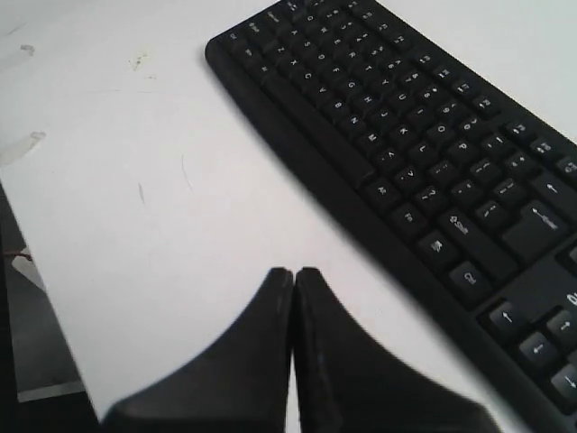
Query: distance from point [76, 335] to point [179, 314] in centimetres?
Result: about 6.2 cm
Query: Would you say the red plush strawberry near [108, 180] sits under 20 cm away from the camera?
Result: not in view
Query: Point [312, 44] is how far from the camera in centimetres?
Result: about 35.5 cm
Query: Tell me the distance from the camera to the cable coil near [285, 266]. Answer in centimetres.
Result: not visible
